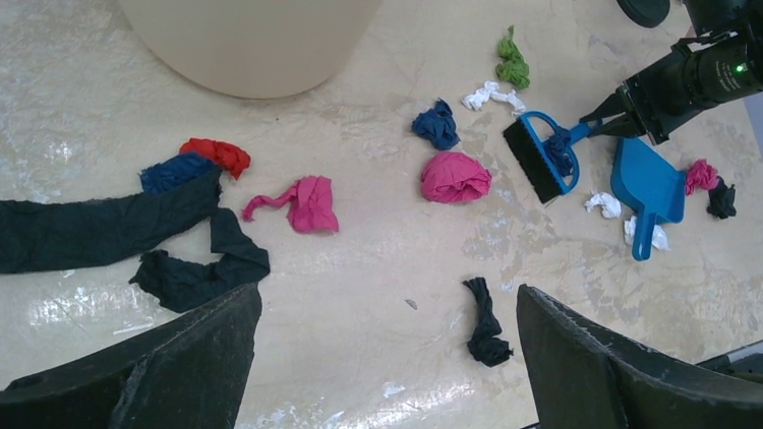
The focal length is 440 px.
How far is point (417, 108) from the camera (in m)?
0.467
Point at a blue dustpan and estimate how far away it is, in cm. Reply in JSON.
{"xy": [648, 182], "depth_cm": 58.0}
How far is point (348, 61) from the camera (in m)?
0.442
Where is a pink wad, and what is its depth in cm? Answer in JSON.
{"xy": [454, 179], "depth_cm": 42.5}
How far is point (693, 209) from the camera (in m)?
0.614
